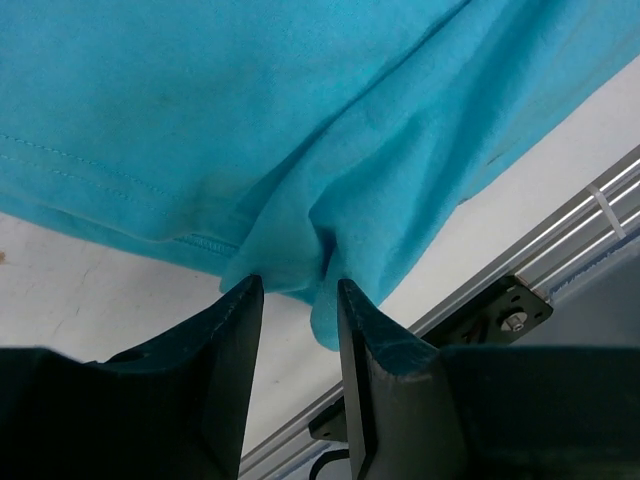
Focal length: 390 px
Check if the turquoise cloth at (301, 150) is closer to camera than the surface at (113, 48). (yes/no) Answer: no
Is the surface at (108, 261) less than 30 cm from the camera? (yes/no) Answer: yes
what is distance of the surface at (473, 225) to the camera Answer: Somewhere near 20.0 cm.
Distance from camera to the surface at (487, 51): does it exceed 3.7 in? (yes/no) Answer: yes
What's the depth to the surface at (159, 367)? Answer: I'd estimate 6.6 cm.
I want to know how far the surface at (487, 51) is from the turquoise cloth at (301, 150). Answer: They're about 6.9 cm apart.
